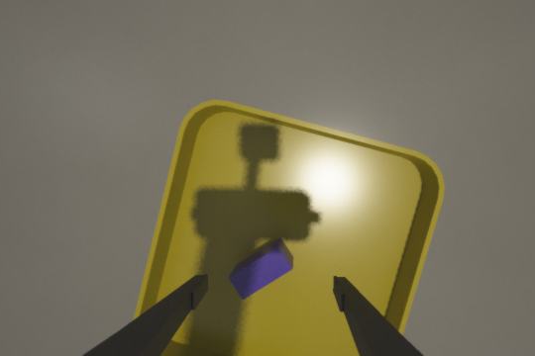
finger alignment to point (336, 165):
Right: 6.5 centimetres and up: 7.1 centimetres.
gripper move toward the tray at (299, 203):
Right: 2.3 centimetres, up: 2.7 centimetres and forward: 15.1 centimetres.
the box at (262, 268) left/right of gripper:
Left.
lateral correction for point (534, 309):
Right.
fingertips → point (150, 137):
24.4 centimetres.
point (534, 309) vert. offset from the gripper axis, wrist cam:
Down: 9.8 centimetres.
